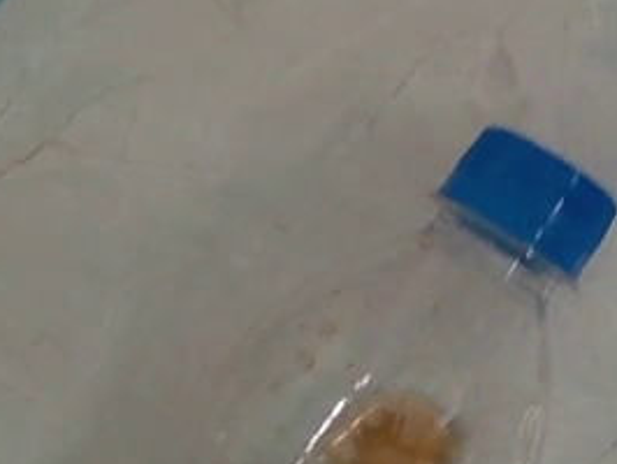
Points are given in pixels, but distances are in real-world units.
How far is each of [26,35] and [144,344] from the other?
0.096 metres

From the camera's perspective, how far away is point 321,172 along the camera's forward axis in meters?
0.221

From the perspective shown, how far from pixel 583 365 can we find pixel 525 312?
17mm

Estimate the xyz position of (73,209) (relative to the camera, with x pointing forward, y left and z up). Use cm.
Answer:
(24.2, 6.3, 0.6)

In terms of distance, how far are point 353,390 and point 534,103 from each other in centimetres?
7.9

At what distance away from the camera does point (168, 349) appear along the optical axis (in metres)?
0.227

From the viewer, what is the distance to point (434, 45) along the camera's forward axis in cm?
21.7

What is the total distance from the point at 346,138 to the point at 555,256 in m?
0.074

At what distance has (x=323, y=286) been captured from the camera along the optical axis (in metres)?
0.216

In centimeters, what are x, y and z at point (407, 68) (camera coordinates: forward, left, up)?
(21.8, -2.4, 3.9)

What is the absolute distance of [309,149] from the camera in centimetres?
22.3

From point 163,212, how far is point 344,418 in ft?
0.280

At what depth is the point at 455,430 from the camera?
0.647 feet

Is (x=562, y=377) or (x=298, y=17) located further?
(x=298, y=17)

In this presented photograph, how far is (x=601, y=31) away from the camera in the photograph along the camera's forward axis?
0.204m

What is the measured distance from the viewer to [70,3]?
0.253m

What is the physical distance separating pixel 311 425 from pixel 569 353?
6.3 cm

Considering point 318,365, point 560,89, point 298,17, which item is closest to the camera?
point 318,365

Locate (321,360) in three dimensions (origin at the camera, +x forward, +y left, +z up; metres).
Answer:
(0.181, -0.003, -0.026)

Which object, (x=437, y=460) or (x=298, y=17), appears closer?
(x=437, y=460)

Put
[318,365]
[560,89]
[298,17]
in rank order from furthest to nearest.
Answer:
[298,17] > [560,89] > [318,365]

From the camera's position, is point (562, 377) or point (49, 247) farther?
point (49, 247)

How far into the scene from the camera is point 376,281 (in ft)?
0.680
